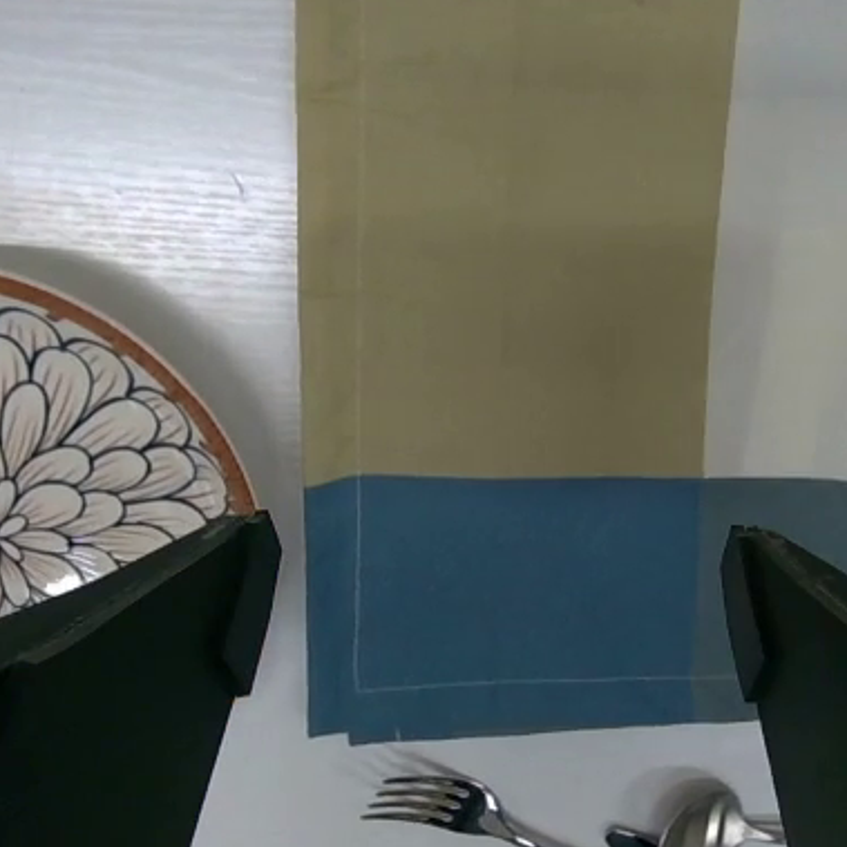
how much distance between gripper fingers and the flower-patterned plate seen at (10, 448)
23.8 cm.

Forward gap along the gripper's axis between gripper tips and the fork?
3.7 cm.

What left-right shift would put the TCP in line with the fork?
Left 2.3 cm.

